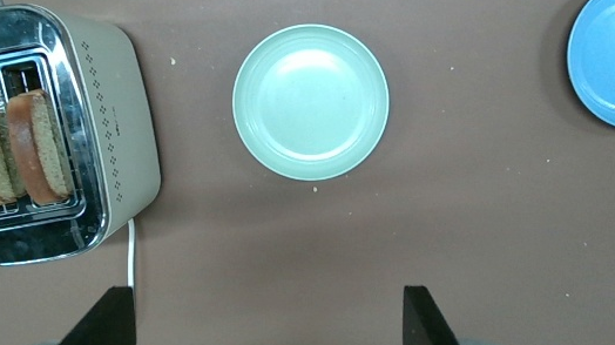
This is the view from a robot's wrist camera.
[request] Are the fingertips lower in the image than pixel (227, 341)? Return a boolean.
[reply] False.
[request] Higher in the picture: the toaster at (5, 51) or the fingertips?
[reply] In the picture, the toaster at (5, 51) appears higher than the fingertips.
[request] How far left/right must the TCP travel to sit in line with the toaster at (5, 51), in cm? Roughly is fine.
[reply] It's 26 cm left.
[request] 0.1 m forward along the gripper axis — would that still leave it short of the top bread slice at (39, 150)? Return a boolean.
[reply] True
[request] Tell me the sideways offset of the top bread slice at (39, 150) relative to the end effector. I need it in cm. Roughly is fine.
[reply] Probably 22 cm left.
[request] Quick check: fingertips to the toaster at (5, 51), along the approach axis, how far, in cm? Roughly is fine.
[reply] 26 cm or so.
